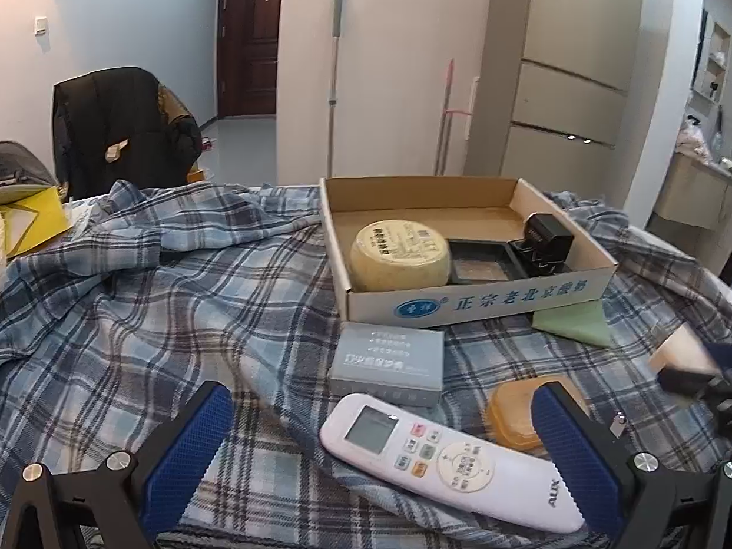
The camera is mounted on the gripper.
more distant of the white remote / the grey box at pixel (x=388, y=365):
the grey box
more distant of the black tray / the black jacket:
the black jacket
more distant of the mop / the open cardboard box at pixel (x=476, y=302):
the mop
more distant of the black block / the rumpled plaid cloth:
the black block
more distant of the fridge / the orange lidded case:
the fridge
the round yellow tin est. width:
70 millimetres
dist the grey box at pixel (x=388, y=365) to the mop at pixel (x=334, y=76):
1601 millimetres
